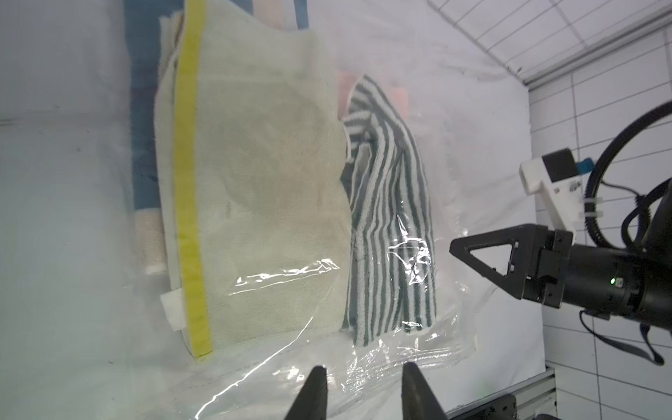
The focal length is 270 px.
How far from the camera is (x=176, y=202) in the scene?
10.05 inches

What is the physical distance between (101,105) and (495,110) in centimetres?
72.9

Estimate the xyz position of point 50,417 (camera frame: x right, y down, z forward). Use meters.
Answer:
(-0.214, 0.146, 0.213)

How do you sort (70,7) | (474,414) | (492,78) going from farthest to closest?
1. (492,78)
2. (474,414)
3. (70,7)

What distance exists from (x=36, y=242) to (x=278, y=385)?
24.4 centimetres

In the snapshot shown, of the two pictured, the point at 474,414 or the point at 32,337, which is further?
the point at 474,414

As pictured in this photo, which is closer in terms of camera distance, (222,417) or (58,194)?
(58,194)

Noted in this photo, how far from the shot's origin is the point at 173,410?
9.86 inches

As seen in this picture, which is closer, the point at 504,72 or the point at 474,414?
the point at 474,414

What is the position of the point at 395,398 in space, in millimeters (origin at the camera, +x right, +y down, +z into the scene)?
(87, 258, 384)

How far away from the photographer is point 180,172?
25.8cm

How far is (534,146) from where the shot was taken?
0.73 metres

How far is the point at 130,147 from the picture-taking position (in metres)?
0.26

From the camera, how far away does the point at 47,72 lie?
0.783ft

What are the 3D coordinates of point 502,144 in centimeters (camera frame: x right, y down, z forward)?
(40.9, -15.0, 65.0)

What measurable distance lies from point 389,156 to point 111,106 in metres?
0.31

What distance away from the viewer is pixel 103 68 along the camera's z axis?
0.845 feet

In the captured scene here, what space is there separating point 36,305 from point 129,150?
13.1 cm

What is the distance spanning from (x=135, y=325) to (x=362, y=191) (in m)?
0.27

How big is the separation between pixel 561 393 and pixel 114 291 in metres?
0.87

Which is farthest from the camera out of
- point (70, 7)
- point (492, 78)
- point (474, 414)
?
point (492, 78)

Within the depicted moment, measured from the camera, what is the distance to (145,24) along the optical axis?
0.902 ft

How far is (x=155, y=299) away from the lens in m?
0.25
